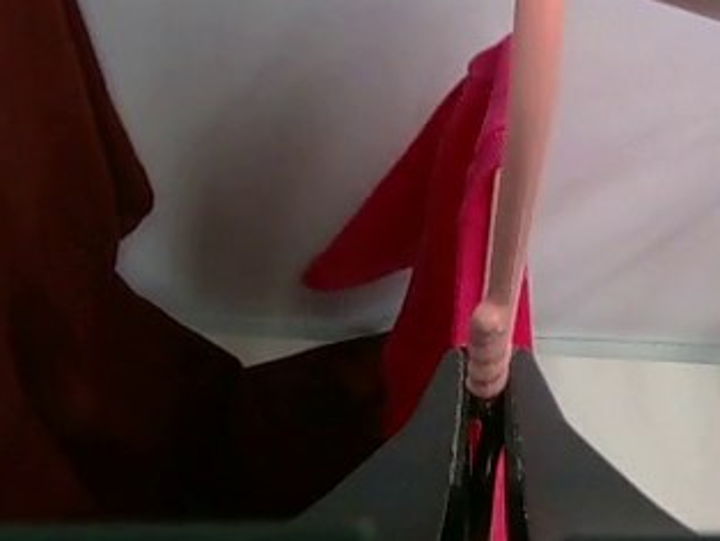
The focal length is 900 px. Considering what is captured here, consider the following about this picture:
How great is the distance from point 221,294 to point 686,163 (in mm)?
318

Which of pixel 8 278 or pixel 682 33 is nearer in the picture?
pixel 8 278

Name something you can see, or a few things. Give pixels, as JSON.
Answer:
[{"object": "pink hanger", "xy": [537, 49]}, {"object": "pink t-shirt", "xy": [443, 205]}]

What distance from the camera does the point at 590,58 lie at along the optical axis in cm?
42.7

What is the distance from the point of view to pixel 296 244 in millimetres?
573

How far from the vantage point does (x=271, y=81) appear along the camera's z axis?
0.454 metres

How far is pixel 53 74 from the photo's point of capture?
1.249 ft

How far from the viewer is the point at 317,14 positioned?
0.416 meters

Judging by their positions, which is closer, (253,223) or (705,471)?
(253,223)

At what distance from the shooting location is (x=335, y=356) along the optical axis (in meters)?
0.634

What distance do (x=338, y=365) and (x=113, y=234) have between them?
0.641 feet

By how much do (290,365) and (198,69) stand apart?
24.7 cm

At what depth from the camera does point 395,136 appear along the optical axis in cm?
48.5

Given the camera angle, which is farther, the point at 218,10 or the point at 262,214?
the point at 262,214

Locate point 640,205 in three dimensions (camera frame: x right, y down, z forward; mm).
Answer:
(170, -40, 525)

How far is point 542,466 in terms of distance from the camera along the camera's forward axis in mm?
93

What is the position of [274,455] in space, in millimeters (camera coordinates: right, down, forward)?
(-53, 119, 593)

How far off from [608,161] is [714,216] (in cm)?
9.4
